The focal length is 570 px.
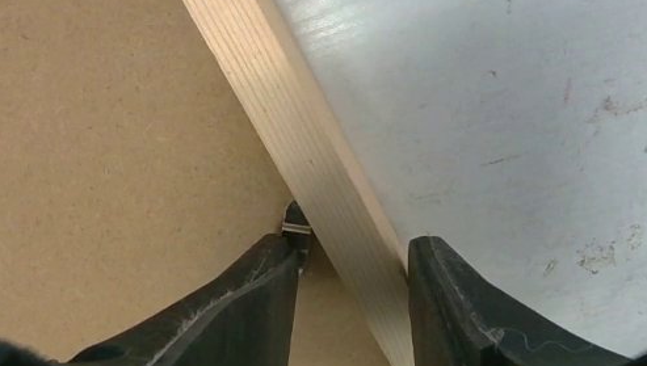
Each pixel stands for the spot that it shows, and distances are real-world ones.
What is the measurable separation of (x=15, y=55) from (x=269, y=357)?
109mm

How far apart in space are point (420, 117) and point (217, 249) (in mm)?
70

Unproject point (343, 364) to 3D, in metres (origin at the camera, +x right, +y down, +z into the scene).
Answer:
(0.006, 0.055, 0.175)

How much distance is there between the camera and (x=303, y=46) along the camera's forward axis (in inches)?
5.77

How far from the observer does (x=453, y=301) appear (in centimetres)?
9.4

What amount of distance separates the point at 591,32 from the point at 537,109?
0.076ft

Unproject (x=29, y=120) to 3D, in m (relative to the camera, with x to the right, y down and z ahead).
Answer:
(-0.080, -0.017, 0.161)

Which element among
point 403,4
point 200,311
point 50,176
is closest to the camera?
point 200,311

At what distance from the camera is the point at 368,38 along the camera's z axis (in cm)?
14.5

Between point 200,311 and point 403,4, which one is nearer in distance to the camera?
point 200,311

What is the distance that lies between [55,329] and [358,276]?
10.0 centimetres

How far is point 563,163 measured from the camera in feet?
0.496

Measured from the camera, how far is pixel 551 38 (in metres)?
0.141

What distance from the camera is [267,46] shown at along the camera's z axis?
137 mm

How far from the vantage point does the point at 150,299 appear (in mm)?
176

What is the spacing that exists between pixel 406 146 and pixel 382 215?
0.020 meters

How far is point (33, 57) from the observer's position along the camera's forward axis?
15.5cm

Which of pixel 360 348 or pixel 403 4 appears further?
pixel 360 348

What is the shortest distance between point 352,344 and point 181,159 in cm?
7.4

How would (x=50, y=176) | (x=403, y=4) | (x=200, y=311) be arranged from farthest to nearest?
(x=50, y=176) → (x=403, y=4) → (x=200, y=311)

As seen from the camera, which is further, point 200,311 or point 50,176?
point 50,176

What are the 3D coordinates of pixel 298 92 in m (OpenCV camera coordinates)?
(-0.006, -0.022, 0.139)

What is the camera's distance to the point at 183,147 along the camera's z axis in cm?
15.9
